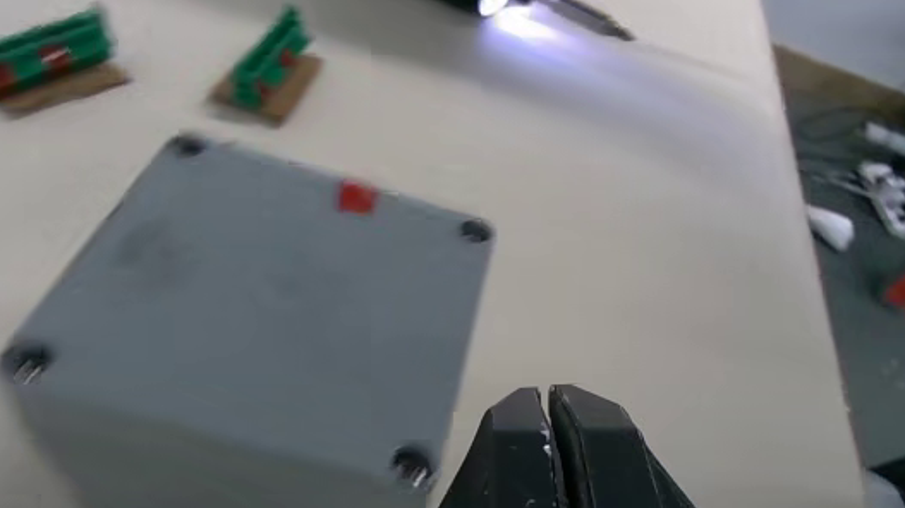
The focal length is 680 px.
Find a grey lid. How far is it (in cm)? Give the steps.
Location: (277, 272)
Edge pixels: (80, 255), (464, 352)
Size in pixels = sqrt((464 - 80)**2 + (352 - 255)**2) = 396 px
Real size ~ 7.0 cm
Depth = focal length * real size / size in pixels = 680 * 7.0 / 396 = 12.0 cm
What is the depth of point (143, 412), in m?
0.103
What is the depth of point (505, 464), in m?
0.072
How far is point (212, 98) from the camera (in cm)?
22.4
